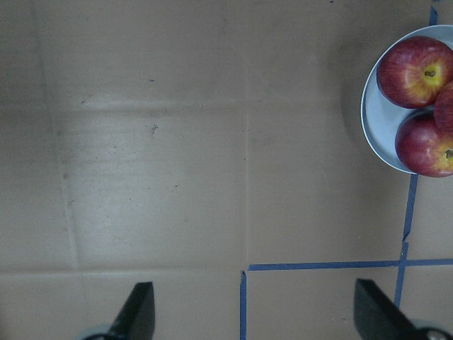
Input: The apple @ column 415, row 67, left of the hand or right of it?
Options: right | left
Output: right
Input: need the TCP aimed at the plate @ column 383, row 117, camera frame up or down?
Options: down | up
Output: up
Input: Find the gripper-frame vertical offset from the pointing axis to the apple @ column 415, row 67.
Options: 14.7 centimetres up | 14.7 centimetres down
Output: 14.7 centimetres up
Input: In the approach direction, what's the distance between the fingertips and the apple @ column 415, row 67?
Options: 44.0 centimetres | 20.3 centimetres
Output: 20.3 centimetres
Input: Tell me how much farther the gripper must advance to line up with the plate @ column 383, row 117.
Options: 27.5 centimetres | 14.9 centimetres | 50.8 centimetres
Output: 27.5 centimetres
